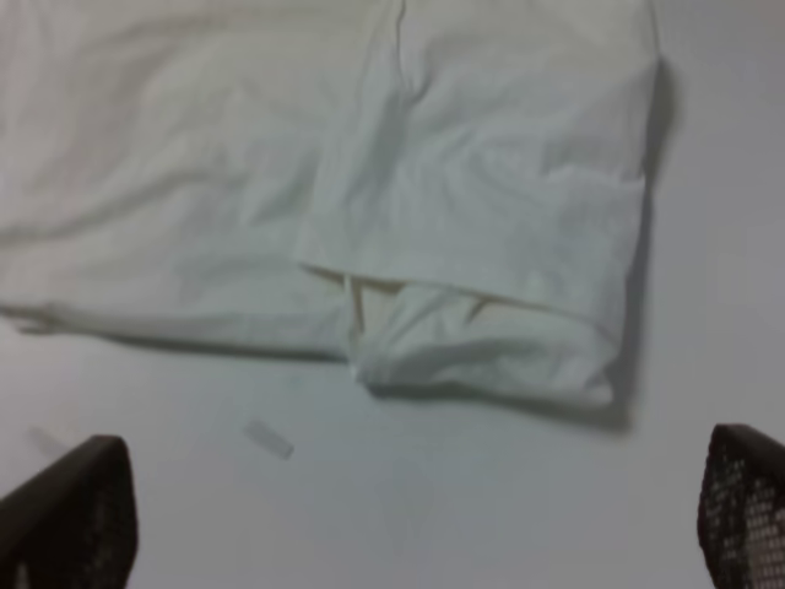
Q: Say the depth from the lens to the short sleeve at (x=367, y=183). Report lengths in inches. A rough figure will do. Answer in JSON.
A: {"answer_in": 18}
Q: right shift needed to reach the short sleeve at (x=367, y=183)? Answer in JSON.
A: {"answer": false}
